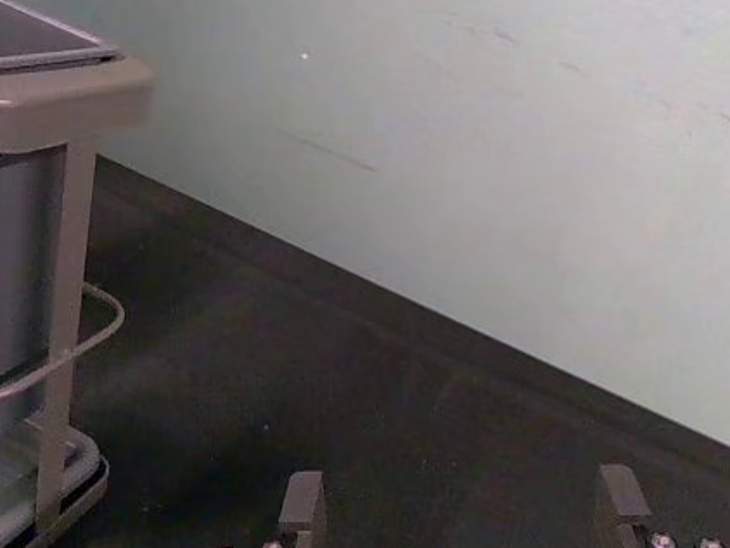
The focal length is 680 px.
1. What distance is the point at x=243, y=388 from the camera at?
33.5 centimeters
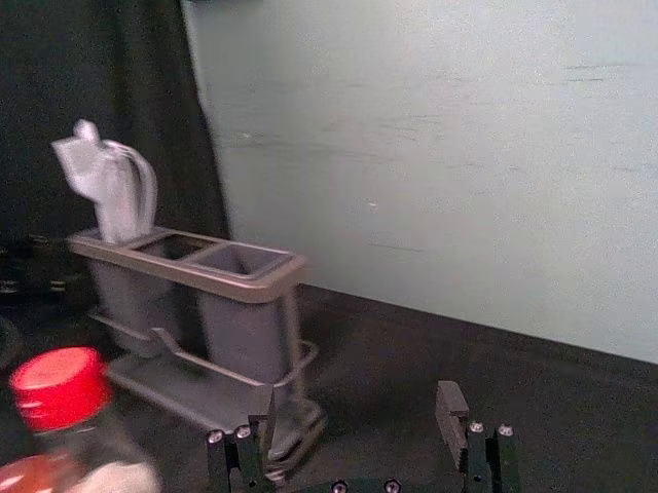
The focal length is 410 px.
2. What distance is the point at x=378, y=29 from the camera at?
71.4 centimeters
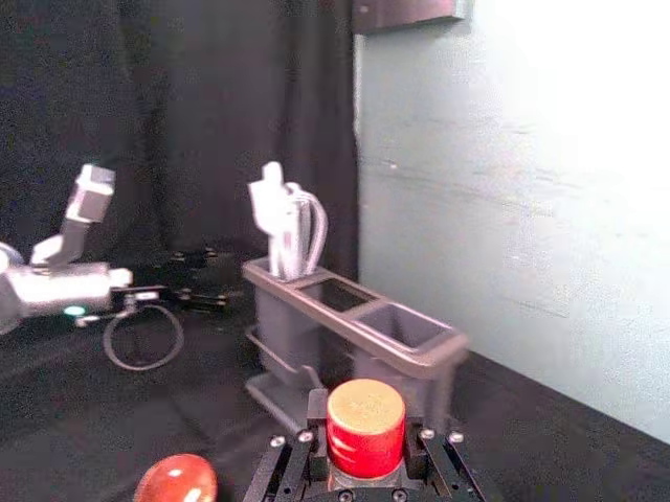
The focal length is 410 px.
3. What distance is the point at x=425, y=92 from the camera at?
86.8 centimeters
